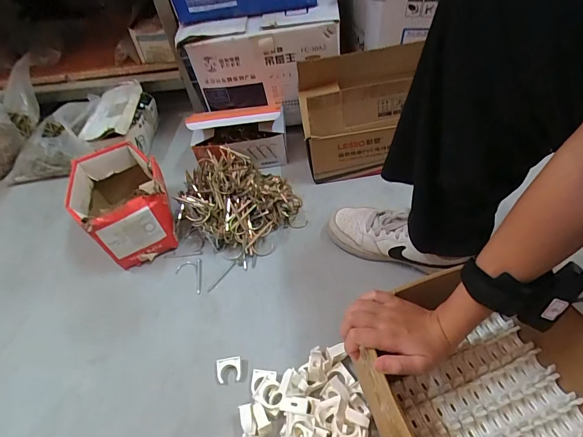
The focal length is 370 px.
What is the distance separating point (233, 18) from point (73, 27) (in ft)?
1.85

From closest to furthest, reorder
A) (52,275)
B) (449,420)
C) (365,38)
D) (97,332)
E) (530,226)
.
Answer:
(530,226), (449,420), (97,332), (52,275), (365,38)

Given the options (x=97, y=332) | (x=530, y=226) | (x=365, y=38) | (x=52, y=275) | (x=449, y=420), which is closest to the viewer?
(x=530, y=226)

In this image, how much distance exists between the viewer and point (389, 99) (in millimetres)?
593

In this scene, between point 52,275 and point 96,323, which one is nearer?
point 96,323

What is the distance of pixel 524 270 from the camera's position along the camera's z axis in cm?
31.5

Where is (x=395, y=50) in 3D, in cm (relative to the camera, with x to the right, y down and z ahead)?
(18.6, -30.1, 65.4)

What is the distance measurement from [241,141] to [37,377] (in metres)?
0.49

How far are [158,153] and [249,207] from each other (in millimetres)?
307

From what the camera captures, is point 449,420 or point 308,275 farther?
point 308,275

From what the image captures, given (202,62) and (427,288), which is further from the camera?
(202,62)

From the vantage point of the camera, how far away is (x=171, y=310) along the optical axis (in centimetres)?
58.6

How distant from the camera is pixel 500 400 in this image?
425mm

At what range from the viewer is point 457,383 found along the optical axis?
444mm

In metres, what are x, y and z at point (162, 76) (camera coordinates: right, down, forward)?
(-0.284, -0.314, 0.816)

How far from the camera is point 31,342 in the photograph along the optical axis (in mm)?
562

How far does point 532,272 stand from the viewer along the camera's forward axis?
1.028ft

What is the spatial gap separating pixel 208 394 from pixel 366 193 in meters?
0.43

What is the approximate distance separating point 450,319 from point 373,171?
1.264ft

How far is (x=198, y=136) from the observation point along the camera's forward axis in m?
0.70

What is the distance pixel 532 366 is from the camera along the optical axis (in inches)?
18.00

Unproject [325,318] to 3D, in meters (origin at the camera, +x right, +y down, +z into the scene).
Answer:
(0.052, 0.151, 0.549)

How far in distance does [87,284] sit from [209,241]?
0.21 metres
